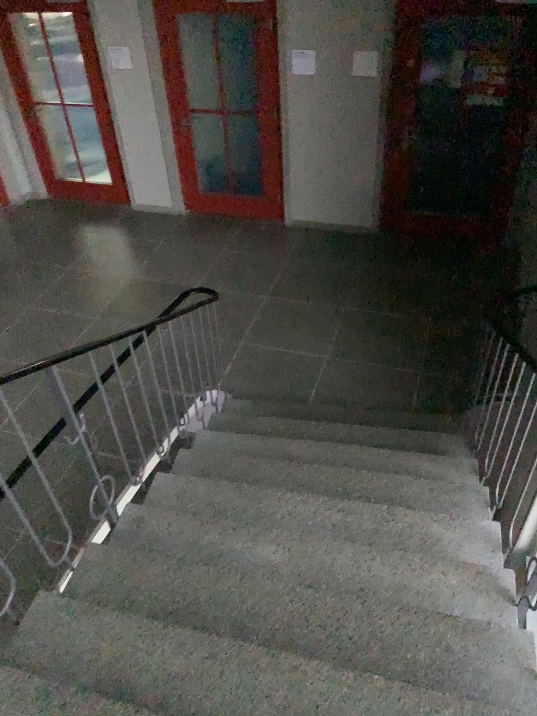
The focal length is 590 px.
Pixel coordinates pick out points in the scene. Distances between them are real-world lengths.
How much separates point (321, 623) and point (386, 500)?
0.96 metres

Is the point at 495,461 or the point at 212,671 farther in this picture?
the point at 495,461

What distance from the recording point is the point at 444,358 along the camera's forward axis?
15.3 ft

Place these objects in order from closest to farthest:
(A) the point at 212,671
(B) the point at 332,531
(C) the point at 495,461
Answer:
(A) the point at 212,671
(B) the point at 332,531
(C) the point at 495,461

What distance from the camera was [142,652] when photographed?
1.81 metres

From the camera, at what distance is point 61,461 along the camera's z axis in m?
3.06

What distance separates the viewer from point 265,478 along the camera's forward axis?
3037 millimetres

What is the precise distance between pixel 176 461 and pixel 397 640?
158 cm

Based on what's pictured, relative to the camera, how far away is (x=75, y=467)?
9.64 feet

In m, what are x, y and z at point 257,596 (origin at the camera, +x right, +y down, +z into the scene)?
(-0.04, 0.87, 2.11)

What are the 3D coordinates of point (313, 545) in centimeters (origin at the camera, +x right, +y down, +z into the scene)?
(19, 81, 245)

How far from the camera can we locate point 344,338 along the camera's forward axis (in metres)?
4.97

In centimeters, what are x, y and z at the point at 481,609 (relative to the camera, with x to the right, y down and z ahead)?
(76, 92, 210)

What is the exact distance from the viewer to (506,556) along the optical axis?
2.42m

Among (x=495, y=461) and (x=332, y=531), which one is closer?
(x=332, y=531)

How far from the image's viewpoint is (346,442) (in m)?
3.58

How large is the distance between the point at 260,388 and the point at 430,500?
1781 mm

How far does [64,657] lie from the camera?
177cm

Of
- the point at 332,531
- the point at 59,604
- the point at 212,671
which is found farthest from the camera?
the point at 332,531

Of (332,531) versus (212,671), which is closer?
(212,671)

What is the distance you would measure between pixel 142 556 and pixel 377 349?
297cm

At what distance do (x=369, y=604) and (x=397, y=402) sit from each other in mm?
2259

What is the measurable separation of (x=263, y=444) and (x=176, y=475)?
2.14 ft
